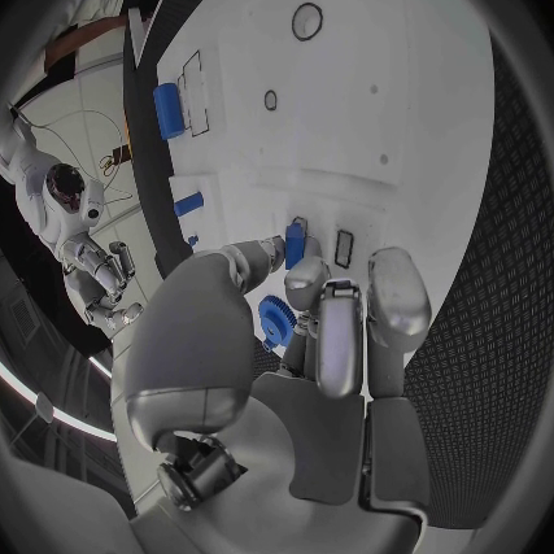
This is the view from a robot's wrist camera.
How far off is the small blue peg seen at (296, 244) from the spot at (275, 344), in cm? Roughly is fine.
It's about 14 centimeters.
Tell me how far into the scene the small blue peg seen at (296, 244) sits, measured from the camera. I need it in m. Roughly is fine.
It's 0.12 meters away.
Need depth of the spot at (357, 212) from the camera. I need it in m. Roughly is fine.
0.10 meters or so.
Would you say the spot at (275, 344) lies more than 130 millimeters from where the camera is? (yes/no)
Yes
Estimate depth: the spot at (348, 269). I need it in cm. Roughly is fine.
It's roughly 12 centimeters from the lens.
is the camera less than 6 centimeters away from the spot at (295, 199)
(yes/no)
No
